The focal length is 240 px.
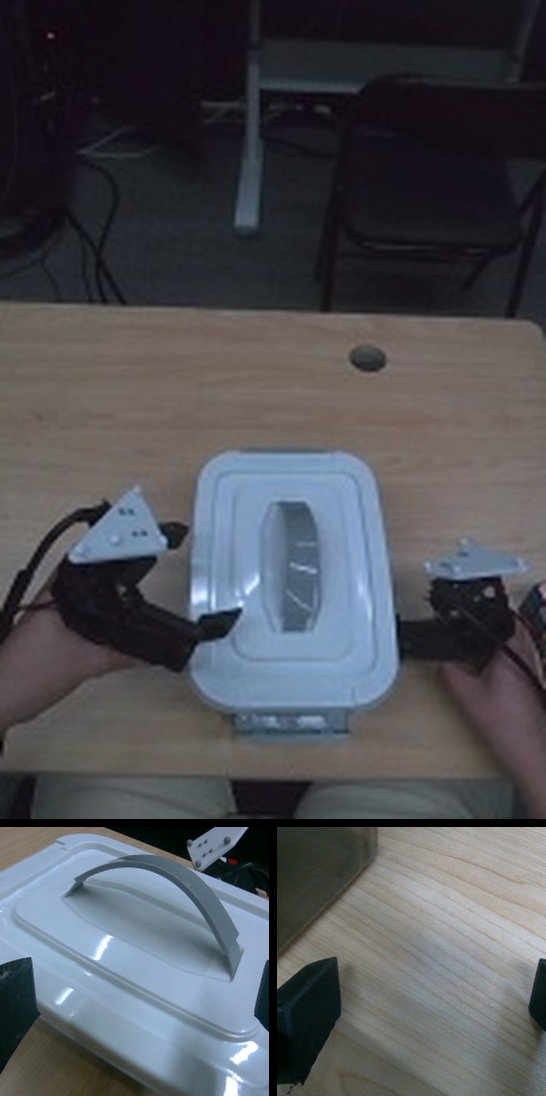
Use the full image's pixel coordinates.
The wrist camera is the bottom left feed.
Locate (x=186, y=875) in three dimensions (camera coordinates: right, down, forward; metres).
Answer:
(0.031, -0.051, 0.145)

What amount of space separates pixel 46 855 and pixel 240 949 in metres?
0.18

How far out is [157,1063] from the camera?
4.62 inches

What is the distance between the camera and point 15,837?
1.554 feet

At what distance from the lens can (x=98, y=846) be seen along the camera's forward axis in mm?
232

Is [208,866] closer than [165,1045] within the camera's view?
No

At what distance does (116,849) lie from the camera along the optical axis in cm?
22.8

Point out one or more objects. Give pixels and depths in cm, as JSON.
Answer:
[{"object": "grey arch", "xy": [188, 885], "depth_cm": 13.8}, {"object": "white lid", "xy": [121, 956], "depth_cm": 15.2}]

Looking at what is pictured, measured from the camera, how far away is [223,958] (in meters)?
0.16

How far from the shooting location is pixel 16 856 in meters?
0.43

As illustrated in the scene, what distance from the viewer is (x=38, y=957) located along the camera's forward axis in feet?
0.48

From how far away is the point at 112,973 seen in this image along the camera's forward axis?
0.474 ft

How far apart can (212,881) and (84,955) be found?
0.14 meters

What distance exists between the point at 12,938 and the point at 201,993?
123 millimetres

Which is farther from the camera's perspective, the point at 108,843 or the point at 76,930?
the point at 108,843

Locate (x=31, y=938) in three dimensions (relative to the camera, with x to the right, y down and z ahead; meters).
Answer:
(-0.067, -0.015, 0.156)

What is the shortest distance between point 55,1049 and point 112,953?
0.14m
